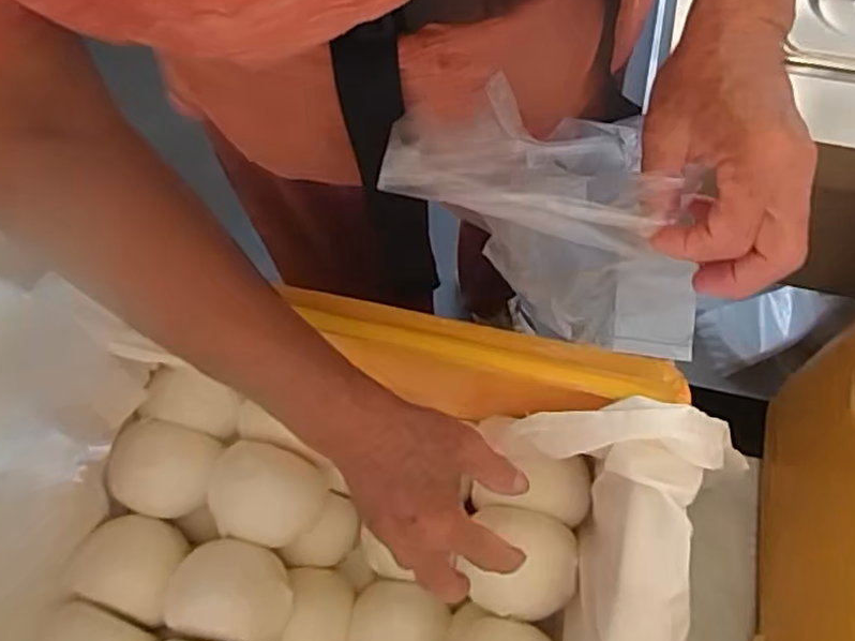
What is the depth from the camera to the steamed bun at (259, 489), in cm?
53.1
